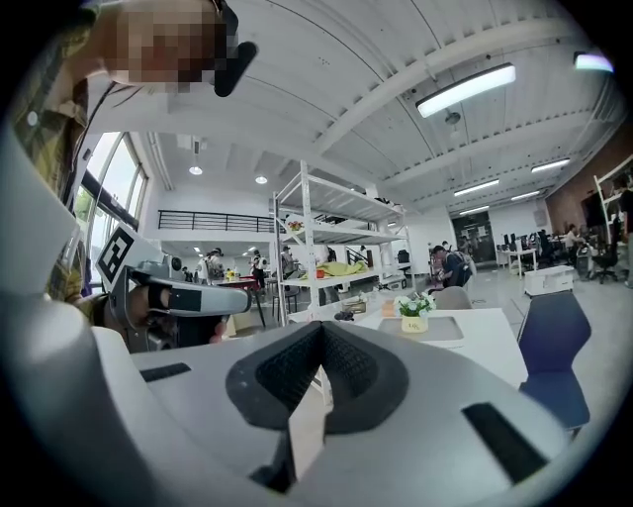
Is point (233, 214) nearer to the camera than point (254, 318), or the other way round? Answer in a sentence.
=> Point (254, 318) sits closer.
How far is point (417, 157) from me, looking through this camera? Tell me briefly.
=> About 2.34 meters.
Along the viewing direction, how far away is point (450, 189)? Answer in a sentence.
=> Point (450, 189) sits about 3.51 meters away.
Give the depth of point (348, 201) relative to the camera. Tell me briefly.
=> Looks like 1.72 meters.
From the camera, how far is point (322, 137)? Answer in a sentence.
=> I'd say 1.82 meters.
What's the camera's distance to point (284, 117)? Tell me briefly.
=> 1.51 meters or so.
